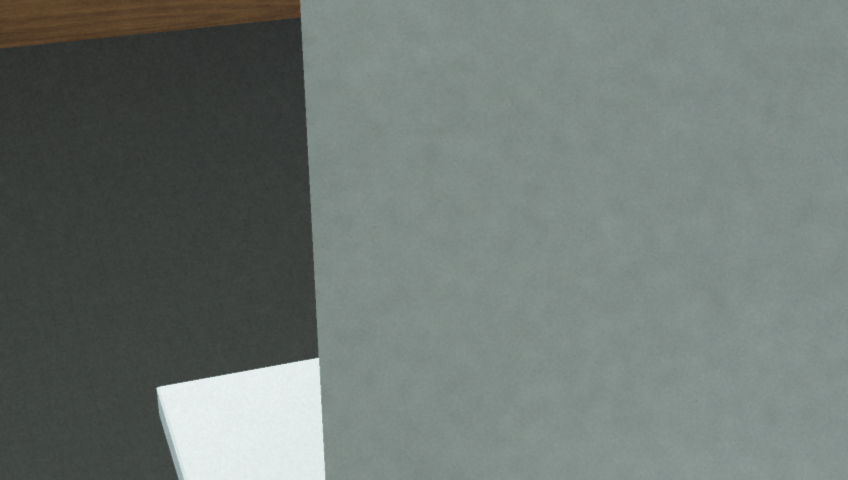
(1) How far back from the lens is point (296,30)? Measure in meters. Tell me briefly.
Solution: Roughly 4.193 meters.
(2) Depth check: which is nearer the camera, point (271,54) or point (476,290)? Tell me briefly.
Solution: Going with point (476,290).
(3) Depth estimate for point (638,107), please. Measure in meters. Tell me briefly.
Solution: Close to 0.685 meters.
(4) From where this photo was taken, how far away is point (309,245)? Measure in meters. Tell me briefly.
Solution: About 3.175 meters from the camera.
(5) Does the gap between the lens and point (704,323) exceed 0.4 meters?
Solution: yes
